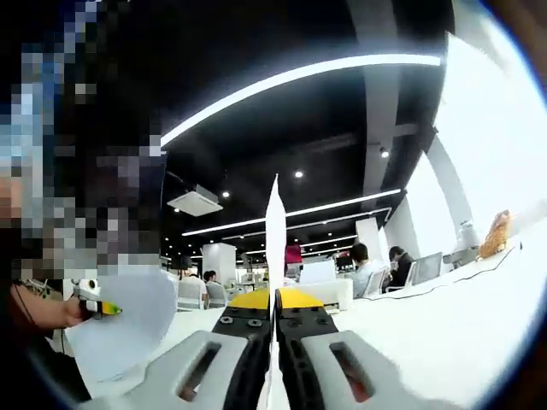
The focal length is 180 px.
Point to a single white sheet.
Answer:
(275,231)

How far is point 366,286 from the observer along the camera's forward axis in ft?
5.021

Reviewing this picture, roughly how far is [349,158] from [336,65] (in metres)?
2.181

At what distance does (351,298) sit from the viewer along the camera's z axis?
2.299ft

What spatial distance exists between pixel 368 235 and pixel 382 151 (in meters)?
3.400

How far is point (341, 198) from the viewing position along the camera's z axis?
447.3cm

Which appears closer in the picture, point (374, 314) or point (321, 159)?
point (374, 314)

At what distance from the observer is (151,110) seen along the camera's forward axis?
182.4 cm

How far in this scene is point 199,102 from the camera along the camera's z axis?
6.432ft

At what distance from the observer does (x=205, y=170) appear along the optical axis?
3.146m

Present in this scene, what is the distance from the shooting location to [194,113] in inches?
65.26

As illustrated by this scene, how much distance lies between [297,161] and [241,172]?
107.1 centimetres

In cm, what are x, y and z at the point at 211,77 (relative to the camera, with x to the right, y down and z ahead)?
(-76.2, -159.3, 166.7)

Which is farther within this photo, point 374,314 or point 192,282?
point 192,282

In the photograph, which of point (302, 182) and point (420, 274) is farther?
point (302, 182)

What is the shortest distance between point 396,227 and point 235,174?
4941 millimetres

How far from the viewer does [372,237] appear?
4.966m

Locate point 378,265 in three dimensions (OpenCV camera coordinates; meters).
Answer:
(1.146, 0.631, 1.677)
